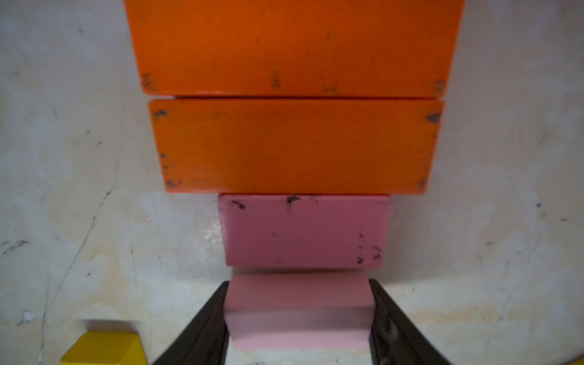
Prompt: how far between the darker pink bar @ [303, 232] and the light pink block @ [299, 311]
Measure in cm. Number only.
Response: 3.0

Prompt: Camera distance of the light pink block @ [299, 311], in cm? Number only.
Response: 8.1

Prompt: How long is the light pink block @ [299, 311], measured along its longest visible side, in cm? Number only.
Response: 5.9

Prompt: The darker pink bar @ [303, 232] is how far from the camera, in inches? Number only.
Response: 3.0

